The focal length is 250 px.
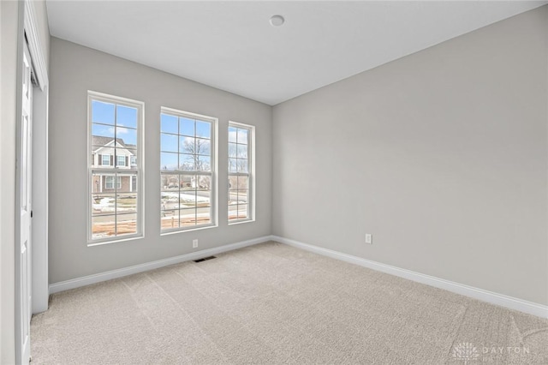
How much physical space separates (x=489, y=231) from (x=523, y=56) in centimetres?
171

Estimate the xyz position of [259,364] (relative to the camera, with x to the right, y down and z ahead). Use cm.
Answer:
(-10, 123, 168)

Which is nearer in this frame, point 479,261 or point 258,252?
point 479,261

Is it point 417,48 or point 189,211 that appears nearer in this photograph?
point 417,48

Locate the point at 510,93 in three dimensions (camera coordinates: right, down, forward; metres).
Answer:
(2.30, -0.86, 2.42)

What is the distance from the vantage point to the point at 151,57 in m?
3.14

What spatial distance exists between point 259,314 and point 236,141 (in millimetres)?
3113

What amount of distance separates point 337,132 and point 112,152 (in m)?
3.16

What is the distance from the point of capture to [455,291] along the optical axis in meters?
2.72

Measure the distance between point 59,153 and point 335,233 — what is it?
3685 mm

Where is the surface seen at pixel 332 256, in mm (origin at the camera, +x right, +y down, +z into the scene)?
(923, 1165, 3924)

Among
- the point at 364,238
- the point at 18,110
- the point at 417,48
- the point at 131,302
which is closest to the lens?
the point at 18,110

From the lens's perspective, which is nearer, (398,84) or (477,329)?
(477,329)

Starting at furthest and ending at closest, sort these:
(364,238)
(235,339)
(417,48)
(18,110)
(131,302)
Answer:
(364,238) → (417,48) → (131,302) → (235,339) → (18,110)

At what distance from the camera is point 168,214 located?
11.9ft

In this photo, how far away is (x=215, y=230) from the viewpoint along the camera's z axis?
4117mm

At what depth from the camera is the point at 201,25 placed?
2.52 metres

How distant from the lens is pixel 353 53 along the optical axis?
3.06 m

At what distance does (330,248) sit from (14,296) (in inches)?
141

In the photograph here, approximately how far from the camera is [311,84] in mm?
3990

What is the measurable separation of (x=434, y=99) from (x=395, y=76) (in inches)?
23.7

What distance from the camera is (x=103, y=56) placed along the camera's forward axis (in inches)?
118

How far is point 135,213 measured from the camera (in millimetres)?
3346
